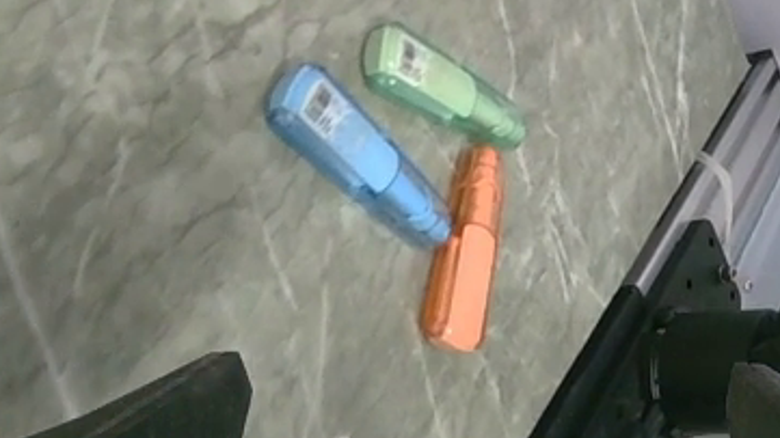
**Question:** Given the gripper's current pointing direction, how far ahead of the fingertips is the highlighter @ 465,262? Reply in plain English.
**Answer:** The fingertips would draw level with the highlighter @ 465,262 after a forward move of 13.1 cm.

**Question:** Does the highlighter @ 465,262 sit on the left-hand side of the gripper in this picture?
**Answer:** yes

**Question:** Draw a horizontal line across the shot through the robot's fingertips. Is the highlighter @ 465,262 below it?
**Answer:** No.

